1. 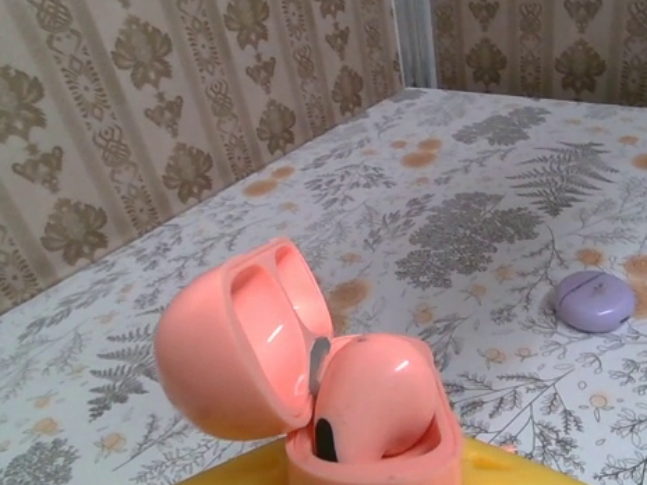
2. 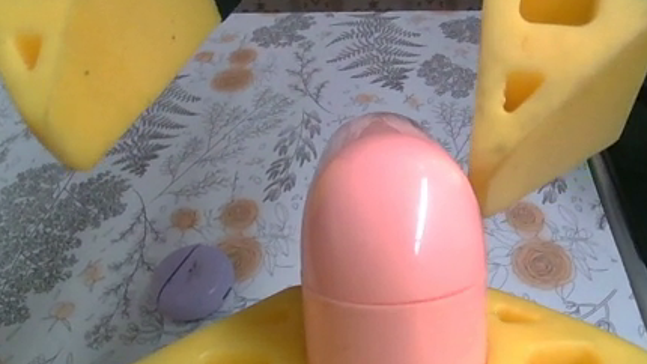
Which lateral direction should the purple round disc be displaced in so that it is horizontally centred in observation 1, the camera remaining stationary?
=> left
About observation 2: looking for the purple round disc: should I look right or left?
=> left
